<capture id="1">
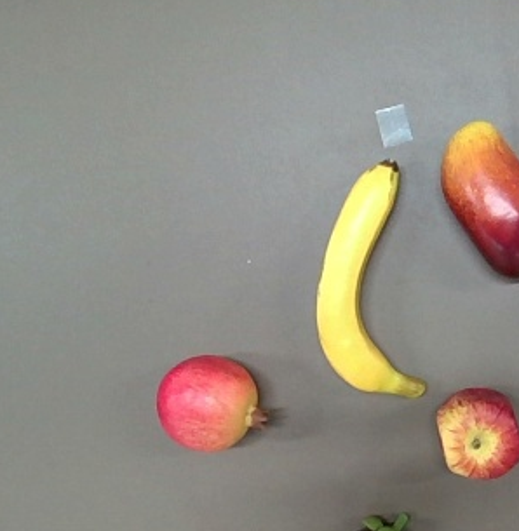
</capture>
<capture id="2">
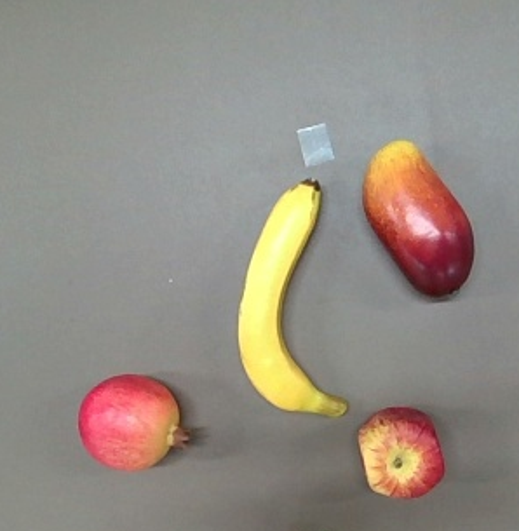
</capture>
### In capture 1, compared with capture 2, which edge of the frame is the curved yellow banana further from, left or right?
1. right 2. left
2.

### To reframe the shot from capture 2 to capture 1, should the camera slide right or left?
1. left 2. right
1.

